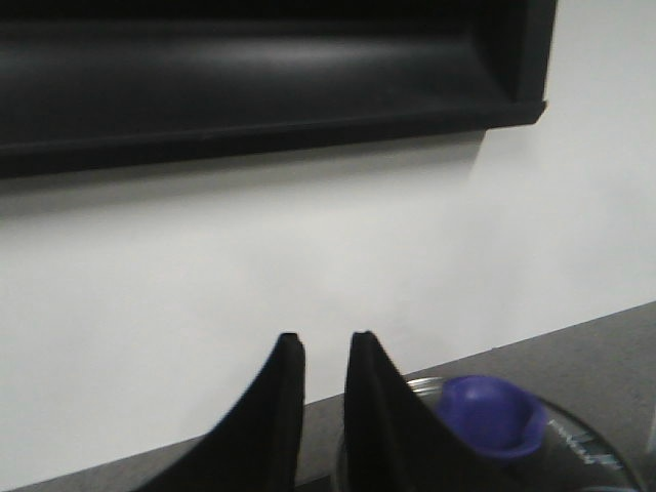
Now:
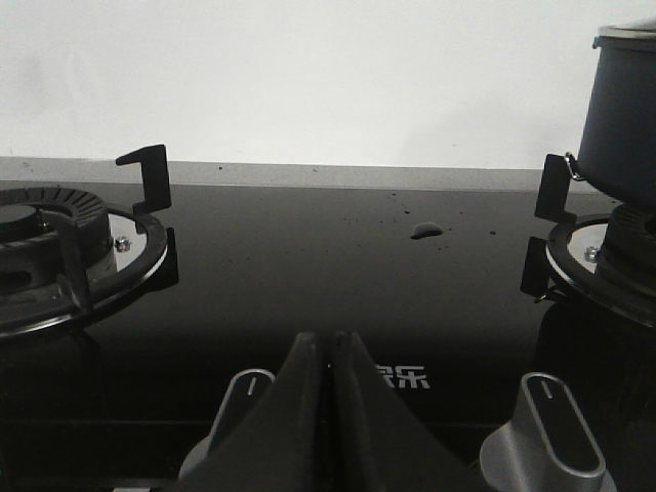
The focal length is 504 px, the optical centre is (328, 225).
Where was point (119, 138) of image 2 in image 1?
out of view
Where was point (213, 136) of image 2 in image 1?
out of view
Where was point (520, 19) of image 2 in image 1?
[270, 286]
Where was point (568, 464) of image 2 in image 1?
out of view
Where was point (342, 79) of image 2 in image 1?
[83, 386]
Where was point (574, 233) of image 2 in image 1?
out of view
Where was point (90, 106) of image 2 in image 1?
out of view
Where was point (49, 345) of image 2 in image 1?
out of view
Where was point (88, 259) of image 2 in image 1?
out of view
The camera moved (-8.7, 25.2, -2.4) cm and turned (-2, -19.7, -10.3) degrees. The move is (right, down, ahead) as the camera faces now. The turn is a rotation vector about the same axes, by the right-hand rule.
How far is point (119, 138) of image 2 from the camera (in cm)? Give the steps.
In image 1: out of view, so can't triangulate
Estimated depth ≈ 55.1 cm
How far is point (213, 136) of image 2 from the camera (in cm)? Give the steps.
In image 1: out of view, so can't triangulate
Estimated depth ≈ 55.1 cm
